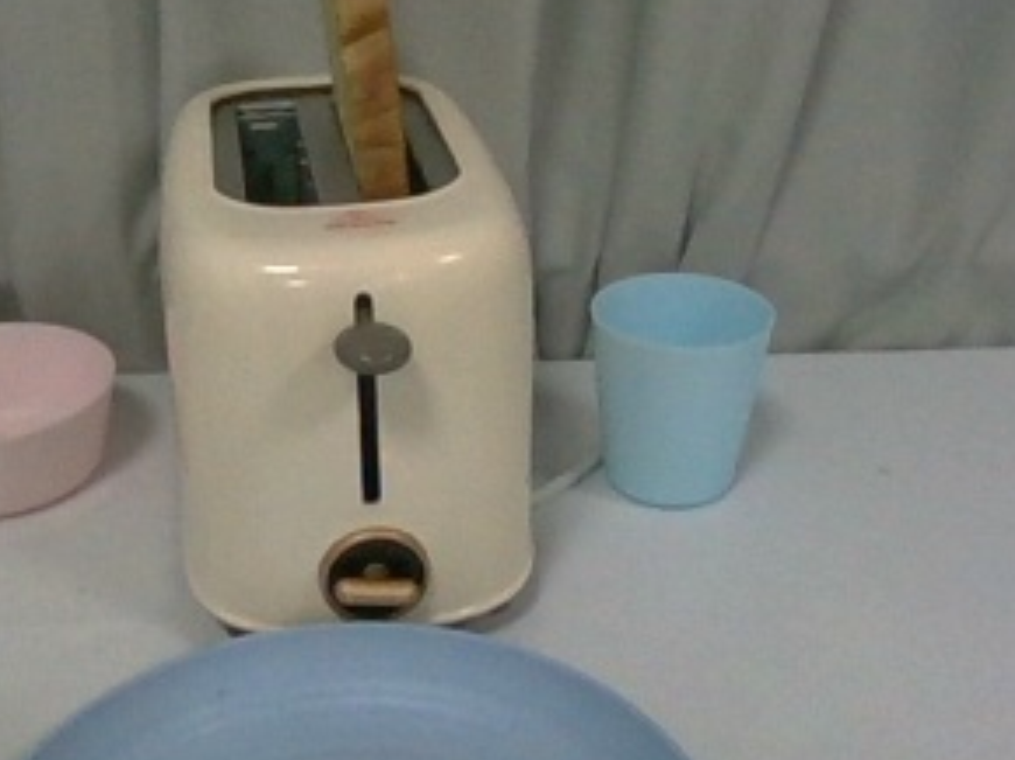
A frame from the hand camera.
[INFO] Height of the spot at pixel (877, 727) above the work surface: 0 cm
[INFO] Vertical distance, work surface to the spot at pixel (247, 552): 5 cm
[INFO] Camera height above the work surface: 34 cm
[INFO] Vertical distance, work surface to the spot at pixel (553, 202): 10 cm
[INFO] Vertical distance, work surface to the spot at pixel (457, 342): 13 cm
